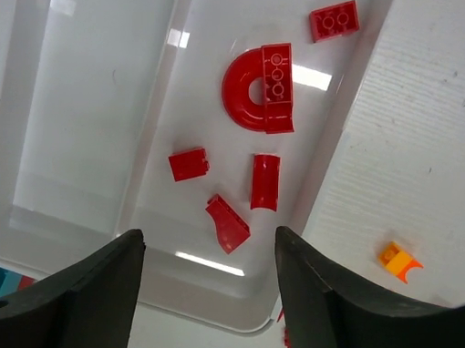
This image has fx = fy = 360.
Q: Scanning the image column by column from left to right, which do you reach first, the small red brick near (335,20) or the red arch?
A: the red arch
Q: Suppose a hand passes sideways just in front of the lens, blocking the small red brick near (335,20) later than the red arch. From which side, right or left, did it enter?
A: left
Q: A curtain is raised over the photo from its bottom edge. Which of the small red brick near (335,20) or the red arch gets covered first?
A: the red arch
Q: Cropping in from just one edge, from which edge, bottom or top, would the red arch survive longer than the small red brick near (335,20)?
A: top
